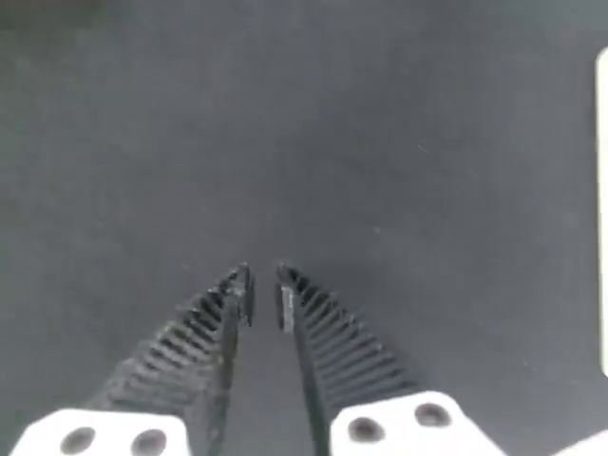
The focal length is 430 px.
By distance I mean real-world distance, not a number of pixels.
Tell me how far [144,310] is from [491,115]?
5.90 inches

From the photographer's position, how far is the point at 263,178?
153 millimetres

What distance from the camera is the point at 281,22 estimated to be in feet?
0.471

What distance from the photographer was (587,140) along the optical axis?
0.598ft

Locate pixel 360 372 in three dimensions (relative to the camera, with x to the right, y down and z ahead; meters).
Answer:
(0.013, 0.031, 0.089)

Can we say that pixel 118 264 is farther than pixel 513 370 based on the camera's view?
No

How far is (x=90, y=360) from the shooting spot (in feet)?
0.506

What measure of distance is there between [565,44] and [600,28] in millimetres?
21

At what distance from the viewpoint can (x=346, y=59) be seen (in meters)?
0.152

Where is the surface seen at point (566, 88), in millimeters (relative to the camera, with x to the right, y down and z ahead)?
(109, -54, 176)

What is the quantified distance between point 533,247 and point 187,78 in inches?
6.13

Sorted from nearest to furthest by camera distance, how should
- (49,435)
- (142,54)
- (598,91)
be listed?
(49,435), (142,54), (598,91)

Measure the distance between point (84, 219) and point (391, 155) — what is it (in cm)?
11.1

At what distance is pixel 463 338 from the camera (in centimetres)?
18.9

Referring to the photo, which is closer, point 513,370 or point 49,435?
point 49,435

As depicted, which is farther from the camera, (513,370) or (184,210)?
(513,370)

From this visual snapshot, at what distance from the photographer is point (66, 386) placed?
0.154 meters

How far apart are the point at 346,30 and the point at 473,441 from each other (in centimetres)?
12.8

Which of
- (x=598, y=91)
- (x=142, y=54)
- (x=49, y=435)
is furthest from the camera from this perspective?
(x=598, y=91)

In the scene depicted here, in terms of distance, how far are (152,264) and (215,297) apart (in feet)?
0.165

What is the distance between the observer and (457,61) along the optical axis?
0.527ft

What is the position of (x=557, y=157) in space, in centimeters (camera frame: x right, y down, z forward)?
(10.7, -2.7, 18.0)

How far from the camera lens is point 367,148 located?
0.526 feet
